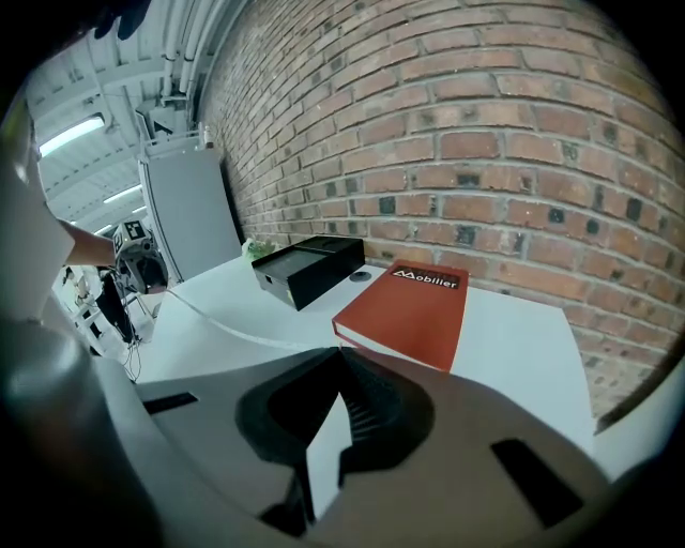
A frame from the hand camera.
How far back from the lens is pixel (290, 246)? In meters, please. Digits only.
0.501
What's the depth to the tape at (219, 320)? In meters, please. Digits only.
0.325
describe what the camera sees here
A gripper is over a white table holding a thick book and a black box, next to a brick wall in a room with overhead lights.
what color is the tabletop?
The tabletop is white.
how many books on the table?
Just one
